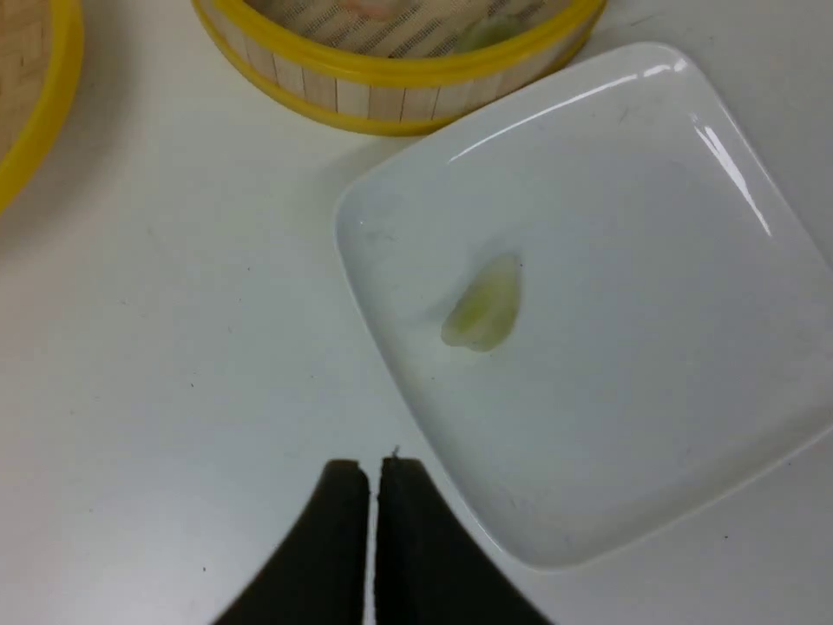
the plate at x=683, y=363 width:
23.9cm.
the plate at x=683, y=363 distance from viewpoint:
42.6cm.
